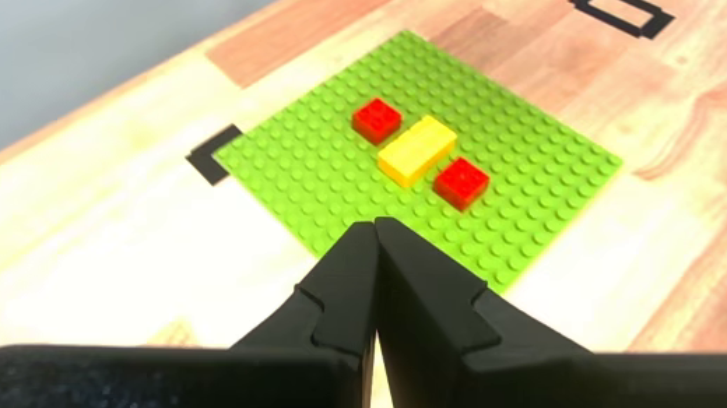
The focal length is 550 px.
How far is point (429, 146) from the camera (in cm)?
47.0
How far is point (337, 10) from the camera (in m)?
0.630
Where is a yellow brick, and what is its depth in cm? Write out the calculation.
Location: (429, 141)
Opposite edges: (402, 133), (431, 166)
Span in pixels = √((431 − 402)² + (166 − 133)²) = 44 px
Actual span ≈ 3.8 cm
Distance from the camera = focal length × actual span ÷ span in pixels = 550 × 3.8 ÷ 44 = 47.5 cm
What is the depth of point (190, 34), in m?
1.262
